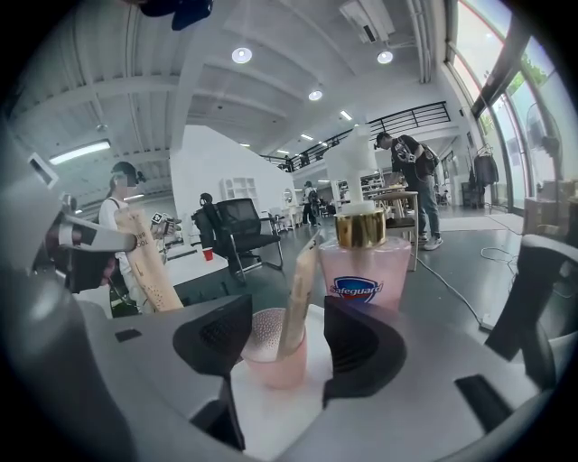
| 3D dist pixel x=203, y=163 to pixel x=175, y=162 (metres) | 1.03 |
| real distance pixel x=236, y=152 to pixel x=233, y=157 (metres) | 0.21 |
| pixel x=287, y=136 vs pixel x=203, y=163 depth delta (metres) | 3.86 |
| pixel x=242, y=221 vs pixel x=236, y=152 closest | pixel x=242, y=221 |
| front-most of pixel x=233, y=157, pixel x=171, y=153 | pixel x=171, y=153 |
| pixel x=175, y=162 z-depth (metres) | 2.03 |
